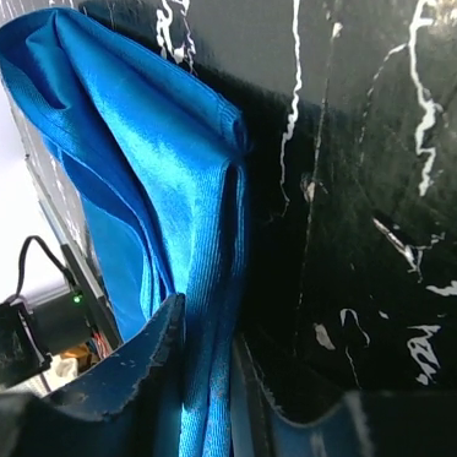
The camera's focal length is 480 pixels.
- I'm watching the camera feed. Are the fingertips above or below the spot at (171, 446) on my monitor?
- above
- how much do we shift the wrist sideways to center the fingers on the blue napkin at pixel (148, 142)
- left: 1.3 cm
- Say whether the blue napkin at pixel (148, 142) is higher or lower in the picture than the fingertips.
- higher
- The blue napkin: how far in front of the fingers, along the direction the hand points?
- 1.6 cm
